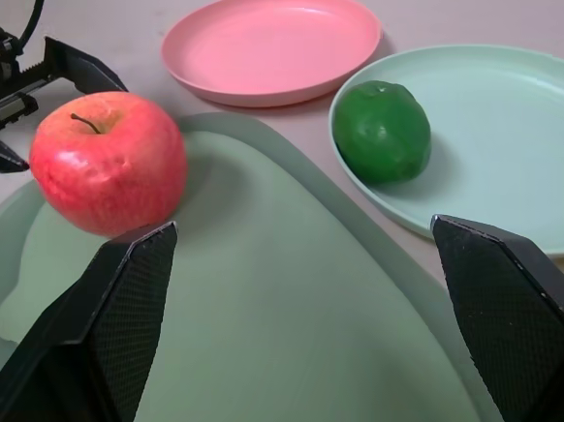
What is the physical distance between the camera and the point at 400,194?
22.8 cm

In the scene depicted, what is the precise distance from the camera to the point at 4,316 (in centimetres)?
19.5

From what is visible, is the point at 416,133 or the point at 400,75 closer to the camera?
the point at 416,133

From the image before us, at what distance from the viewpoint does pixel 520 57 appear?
0.294 metres

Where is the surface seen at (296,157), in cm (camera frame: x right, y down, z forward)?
(0.9, -3.6, 25.8)

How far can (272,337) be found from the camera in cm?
17.8

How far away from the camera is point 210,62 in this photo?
1.146 feet

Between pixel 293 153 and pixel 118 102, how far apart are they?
114 mm

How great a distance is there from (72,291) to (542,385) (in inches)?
3.16

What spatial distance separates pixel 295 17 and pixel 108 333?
39.9 cm

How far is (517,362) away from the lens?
7.0 cm

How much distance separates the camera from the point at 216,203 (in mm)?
235

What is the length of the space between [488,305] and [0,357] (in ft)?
0.700

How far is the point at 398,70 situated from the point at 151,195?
0.219 meters

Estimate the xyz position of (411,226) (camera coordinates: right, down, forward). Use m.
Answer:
(0.069, 0.008, 0.207)

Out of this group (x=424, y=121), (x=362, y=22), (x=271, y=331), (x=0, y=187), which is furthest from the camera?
(x=362, y=22)

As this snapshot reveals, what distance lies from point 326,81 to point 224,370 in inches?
8.12

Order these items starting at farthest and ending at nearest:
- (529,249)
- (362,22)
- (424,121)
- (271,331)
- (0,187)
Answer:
(362,22) → (0,187) → (424,121) → (271,331) → (529,249)

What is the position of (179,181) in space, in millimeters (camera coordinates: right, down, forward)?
(-56, -16, 206)

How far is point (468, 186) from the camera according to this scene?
230mm

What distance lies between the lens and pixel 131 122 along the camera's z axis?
0.623ft

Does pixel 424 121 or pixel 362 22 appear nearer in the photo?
pixel 424 121

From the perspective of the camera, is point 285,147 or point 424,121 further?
point 285,147
